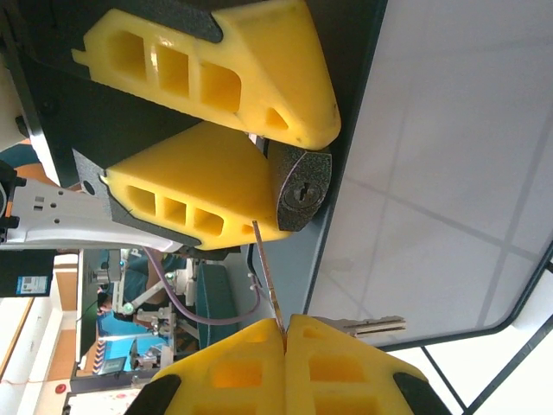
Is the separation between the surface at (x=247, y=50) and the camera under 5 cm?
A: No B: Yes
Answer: A
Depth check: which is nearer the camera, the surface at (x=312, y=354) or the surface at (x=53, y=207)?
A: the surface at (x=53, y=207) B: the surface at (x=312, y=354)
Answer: B
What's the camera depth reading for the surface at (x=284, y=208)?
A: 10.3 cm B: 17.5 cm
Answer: A
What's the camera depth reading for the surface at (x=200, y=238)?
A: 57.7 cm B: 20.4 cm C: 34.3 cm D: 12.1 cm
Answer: D
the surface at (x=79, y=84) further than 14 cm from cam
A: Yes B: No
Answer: B
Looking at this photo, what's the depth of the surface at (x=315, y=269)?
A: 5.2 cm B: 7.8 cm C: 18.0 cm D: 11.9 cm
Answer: D
